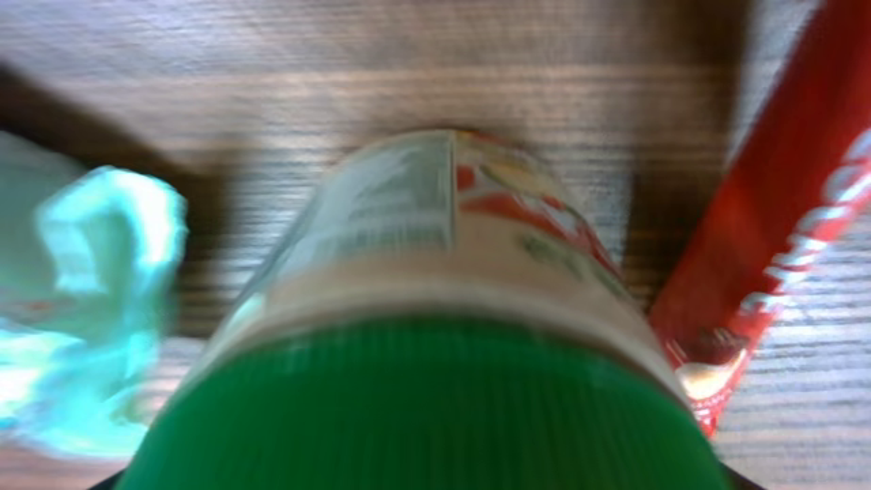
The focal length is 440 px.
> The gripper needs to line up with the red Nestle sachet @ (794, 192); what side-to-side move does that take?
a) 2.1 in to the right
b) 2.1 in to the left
a
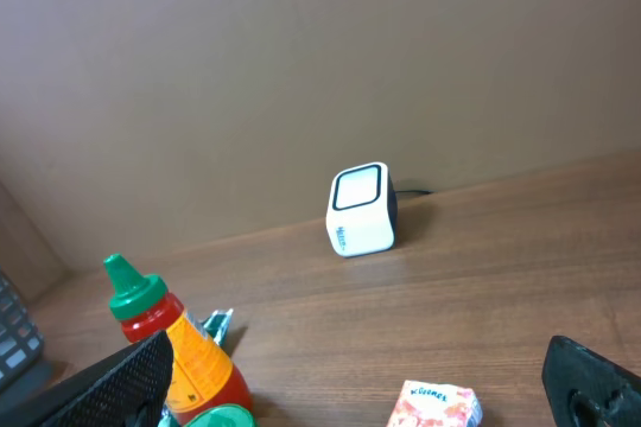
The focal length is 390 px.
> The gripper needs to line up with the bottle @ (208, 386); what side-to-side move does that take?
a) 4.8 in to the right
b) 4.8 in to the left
b
